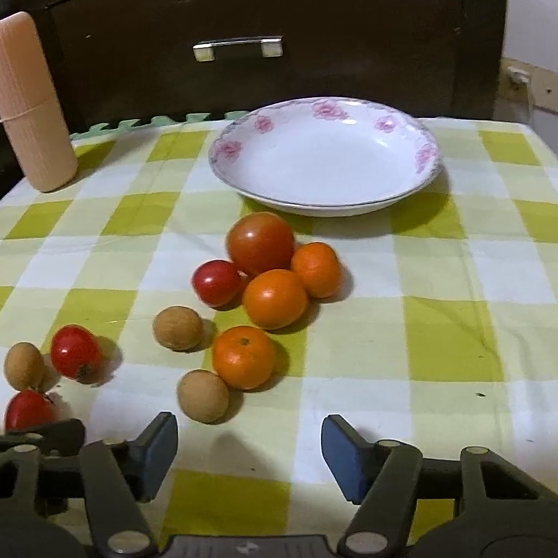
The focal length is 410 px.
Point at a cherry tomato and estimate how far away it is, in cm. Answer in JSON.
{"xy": [259, 244], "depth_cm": 22.9}
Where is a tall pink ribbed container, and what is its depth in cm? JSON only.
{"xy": [12, 60], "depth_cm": 25.1}
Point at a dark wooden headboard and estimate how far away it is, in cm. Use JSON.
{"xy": [405, 30], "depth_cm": 29.8}
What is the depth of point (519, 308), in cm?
21.3
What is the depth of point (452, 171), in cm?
30.2
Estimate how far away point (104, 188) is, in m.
0.356
